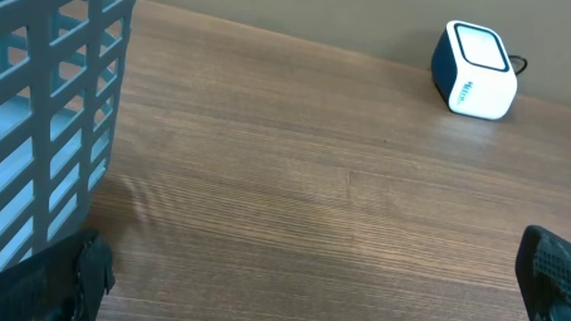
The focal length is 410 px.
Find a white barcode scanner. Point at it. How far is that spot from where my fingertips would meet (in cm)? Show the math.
Where the fingertips would meet: at (309, 248), depth ≈ 9.5 cm
White barcode scanner: at (471, 66), depth ≈ 52.4 cm
Forward = object depth - fingertip depth = 52.4 - 9.5 = 42.9 cm
Right of the fingertips ≈ 20.3 cm
Down from the fingertips ≈ -8.3 cm
Distance = √(forward² + right² + down²) = √(42.9² + 20.3² + (-8.3)²) = 48.2 cm
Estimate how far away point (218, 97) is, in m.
0.430
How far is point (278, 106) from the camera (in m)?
0.446
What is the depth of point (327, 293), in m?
0.273
